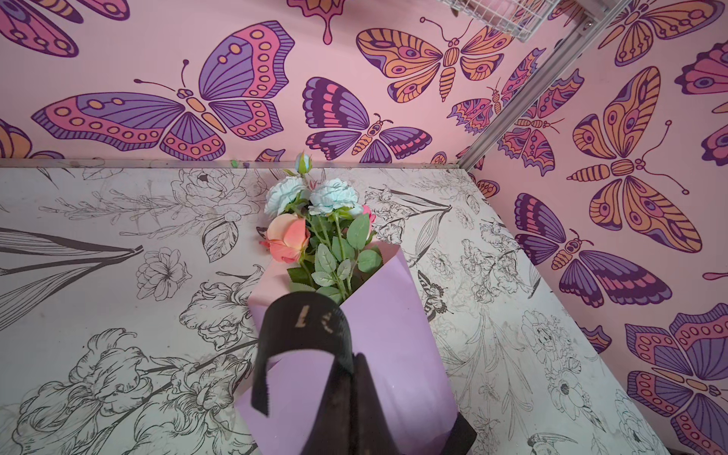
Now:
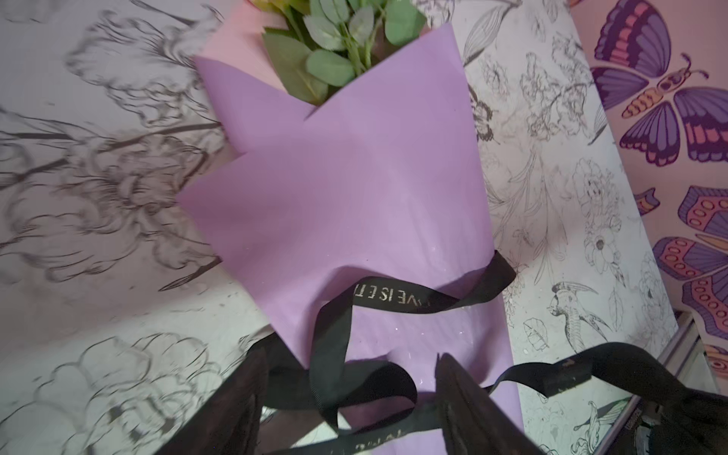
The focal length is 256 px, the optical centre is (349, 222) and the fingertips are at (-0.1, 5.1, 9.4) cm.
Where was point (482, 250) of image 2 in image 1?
[445, 414]
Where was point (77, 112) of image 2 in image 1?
[181, 348]
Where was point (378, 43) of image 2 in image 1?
[355, 273]
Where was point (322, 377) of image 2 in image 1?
out of view
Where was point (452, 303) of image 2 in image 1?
out of view
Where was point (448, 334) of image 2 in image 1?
out of view
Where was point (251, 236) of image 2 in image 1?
[278, 427]
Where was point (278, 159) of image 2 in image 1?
[295, 362]
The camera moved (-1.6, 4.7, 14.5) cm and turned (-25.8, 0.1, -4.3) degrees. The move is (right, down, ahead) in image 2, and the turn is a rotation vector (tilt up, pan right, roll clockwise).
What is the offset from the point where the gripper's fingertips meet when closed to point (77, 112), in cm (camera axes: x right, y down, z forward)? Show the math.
Match in image 1: (181, 348)
Lens distortion: small
Without the rotation = (181, 348) rotated by (25.8, -0.1, 4.3) degrees = (192, 213)
Shift in x = 192 - 77 = 115 px
Pixels from centre = 192 - 349 = -157 px
Depth = (focal length · move right - pixels from centre · move ahead) / shift = (256 · (-1.6) - (-157) · 14.5) / 115 = (-409.6 - (-2276.5)) / 115 = 1866.9 / 115 = 16.2 cm
Right of the camera ≈ -17.3 cm
Down from the camera ≈ -6.6 cm
Offset = (right, down, depth) - fingertips = (-17.3, -6.6, 16.2) - (-0.1, 5.1, 9.4) = (-17.2, -11.7, 6.8) cm
Would the fingertips close on that exact spot? no
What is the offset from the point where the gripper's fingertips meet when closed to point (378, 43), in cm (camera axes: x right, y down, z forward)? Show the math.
Match in image 1: (355, 273)
Lens distortion: small, but non-square pixels can throw off triangulation
Estimated depth ≈ 22.1 cm
Right of the camera ≈ 2.6 cm
Down from the camera ≈ -14.5 cm
Offset = (right, down, depth) - fingertips = (2.6, -14.5, 22.1) - (-0.1, 5.1, 9.4) = (2.7, -19.6, 12.7) cm
Would the fingertips close on that exact spot? no
